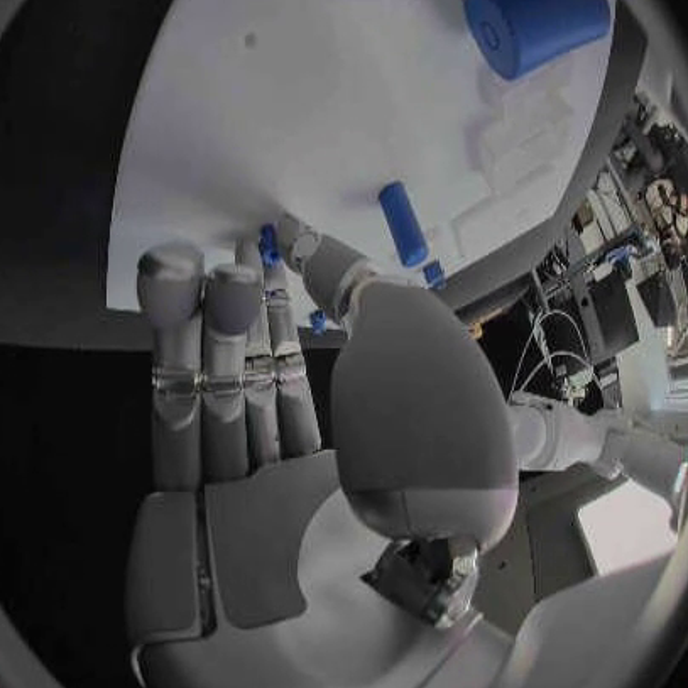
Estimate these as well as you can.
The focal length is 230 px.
Q: What distance is the short peg at pixel x=403, y=222 from the camera at?
A) 5.3 cm
B) 11.1 cm
C) 23.3 cm
A: B
Q: Please report the distance between the lens and point x=362, y=195.
A) 7.8 cm
B) 12.8 cm
C) 34.4 cm
D) 21.0 cm
A: B
Q: Could you estimate how far point x=467, y=109 is from the camera?
A) 4.4 cm
B) 8.8 cm
A: B
Q: Say whether point x=401, y=129 is located less than 4 cm from the camera that shot this.
A) No
B) Yes
A: A
Q: If I'm looking through this camera, how far away is point x=484, y=310?
A) 61.4 cm
B) 118.1 cm
A: B
Q: Depth ordering question: point x=440, y=176 in front of point x=244, y=120 relative to the camera?
A) Yes
B) No
A: B
